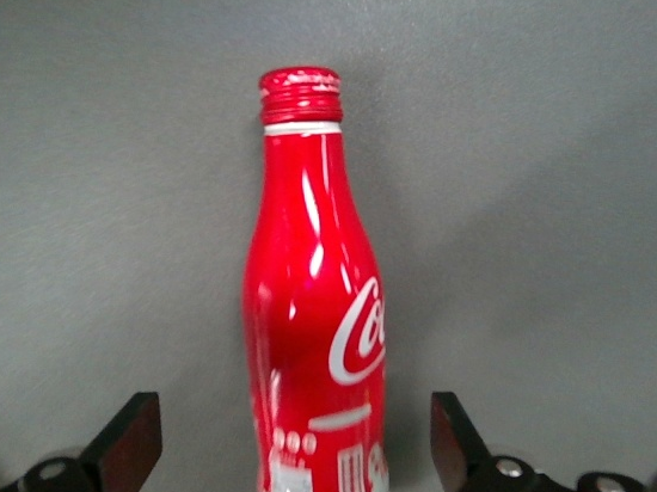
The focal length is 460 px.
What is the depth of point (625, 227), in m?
0.194
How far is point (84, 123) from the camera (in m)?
0.184
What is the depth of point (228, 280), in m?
0.194
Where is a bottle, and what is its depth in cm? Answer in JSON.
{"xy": [293, 431], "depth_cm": 14.7}
